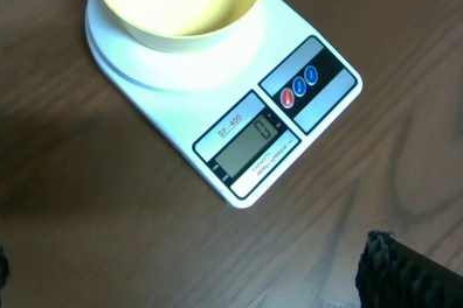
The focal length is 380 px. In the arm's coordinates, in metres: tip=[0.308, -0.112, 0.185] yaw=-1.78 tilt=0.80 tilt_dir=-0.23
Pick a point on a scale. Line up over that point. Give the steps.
Scale: at (241, 98)
Going straight down, the gripper lands at: (175, 260)
Offset right in the picture ≈ 0.047 m
Offset up in the picture ≈ 0.118 m
Picture right, in the arm's axes = (cos(yaw), sin(yaw)) = (cos(-1.78), sin(-1.78)) = (-0.208, -0.978)
Picture up, in the arm's axes = (-sin(yaw), cos(yaw)) = (0.978, -0.208)
Move = offset right · picture right + offset up · picture up = 0.047 · (-0.208, -0.978) + 0.118 · (0.978, -0.208) = (0.106, -0.071) m
Target = tip + move = (0.308, -0.112) + (0.106, -0.071) = (0.414, -0.183) m
Distance to move = √(0.106² + (-0.071)²) = 0.128 m
Lined up to begin with (within 0.02 m)? 0.128 ≥ 0.02, so no
